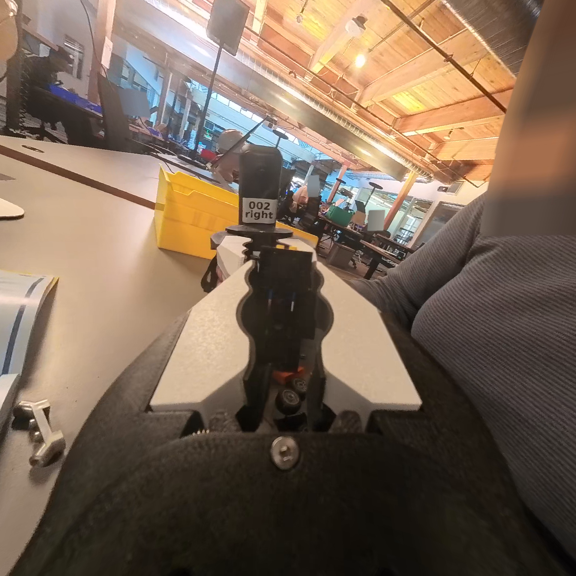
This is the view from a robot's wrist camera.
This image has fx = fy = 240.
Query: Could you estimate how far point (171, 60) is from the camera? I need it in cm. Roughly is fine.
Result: The camera is 480 cm from point (171, 60).
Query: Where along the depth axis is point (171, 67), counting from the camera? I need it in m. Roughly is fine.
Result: Its depth is about 4.85 m.
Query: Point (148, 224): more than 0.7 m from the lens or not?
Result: no
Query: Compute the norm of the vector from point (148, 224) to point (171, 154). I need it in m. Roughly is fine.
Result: ~2.16 m
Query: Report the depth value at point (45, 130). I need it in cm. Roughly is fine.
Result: 322 cm from the camera.
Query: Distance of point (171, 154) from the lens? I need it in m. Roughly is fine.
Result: Looks like 2.16 m.
